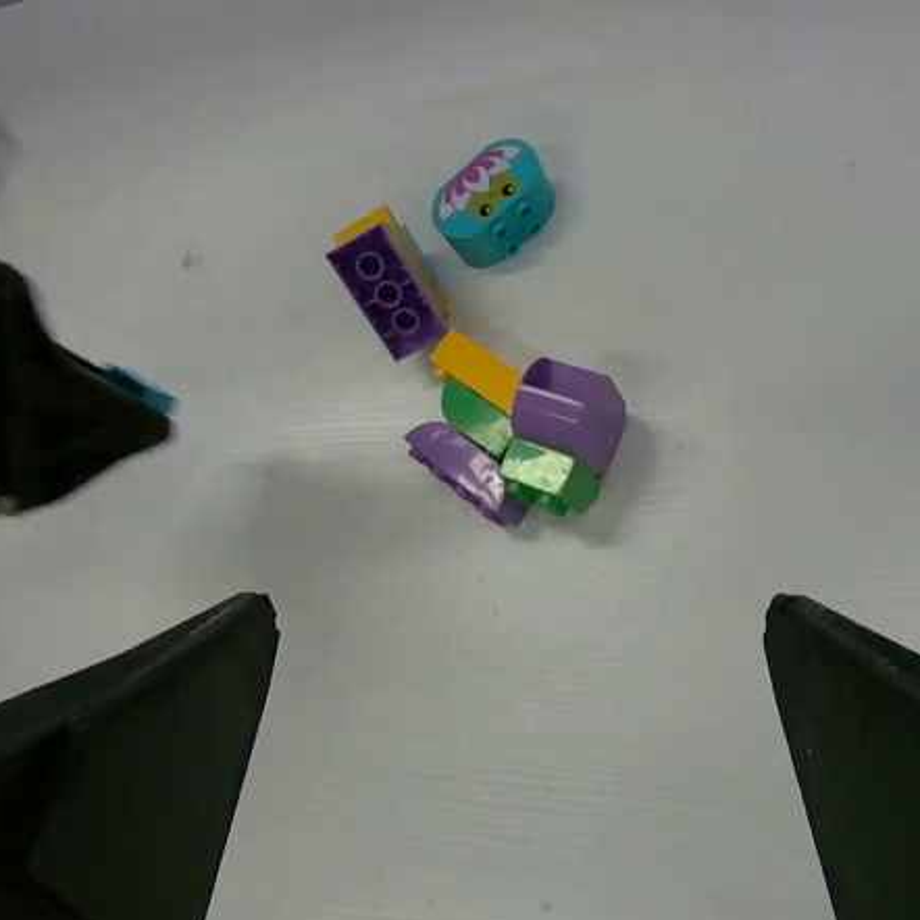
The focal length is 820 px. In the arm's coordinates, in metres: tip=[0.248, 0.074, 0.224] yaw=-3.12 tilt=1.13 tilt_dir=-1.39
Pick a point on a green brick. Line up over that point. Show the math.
Green brick: pixel (544, 477)
Where the gripper would land: (685, 665)
Offset right in the picture ≈ -0.048 m
Offset up in the picture ≈ 0.077 m
Picture right, in the arm's axes = (cos(yaw), sin(yaw)) = (cos(-3.12), sin(-3.12)) = (-1.000, -0.022)
Picture up, in the arm's axes = (-sin(yaw), cos(yaw)) = (0.022, -1.000)
Move = offset right * picture right + offset up * picture up = -0.048 * (-1.000, -0.022) + 0.077 * (0.022, -1.000) = (0.050, -0.076) m
Target = tip + move = (0.248, 0.074) + (0.050, -0.076) = (0.298, -0.002) m
Distance to move = sqrt(0.050^2 + (-0.076)^2) = 0.091 m
Lined up before the move (within 0.02 m)? 0.091 >= 0.02, so no
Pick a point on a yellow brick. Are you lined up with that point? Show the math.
Yellow brick: pixel (461, 359)
Where the gripper would land: (685, 665)
Offset right in the picture ≈ -0.095 m
Offset up in the picture ≈ 0.144 m
Picture right, in the arm's axes = (cos(yaw), sin(yaw)) = (cos(-3.12), sin(-3.12)) = (-1.000, -0.022)
Picture up, in the arm's axes = (-sin(yaw), cos(yaw)) = (0.022, -1.000)
Move = offset right * picture right + offset up * picture up = -0.095 * (-1.000, -0.022) + 0.144 * (0.022, -1.000) = (0.098, -0.142) m
Target = tip + move = (0.248, 0.074) + (0.098, -0.142) = (0.346, -0.068) m
Distance to move = sqrt(0.098^2 + (-0.142)^2) = 0.173 m
Lined up (within 0.02 m)? 0.173 >= 0.02, so no
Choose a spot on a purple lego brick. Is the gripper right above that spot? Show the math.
Purple lego brick: pixel (442, 448)
Where the gripper would land: (685, 665)
Offset right in the picture ≈ -0.104 m
Offset up in the picture ≈ 0.100 m
Picture right, in the arm's axes = (cos(yaw), sin(yaw)) = (cos(-3.12), sin(-3.12)) = (-1.000, -0.022)
Picture up, in the arm's axes = (-sin(yaw), cos(yaw)) = (0.022, -1.000)
Move = offset right * picture right + offset up * picture up = -0.104 * (-1.000, -0.022) + 0.100 * (0.022, -1.000) = (0.106, -0.098) m
Target = tip + move = (0.248, 0.074) + (0.106, -0.098) = (0.354, -0.024) m
Distance to move = sqrt(0.106^2 + (-0.098)^2) = 0.144 m
Lined up (within 0.02 m)? 0.144 >= 0.02, so no
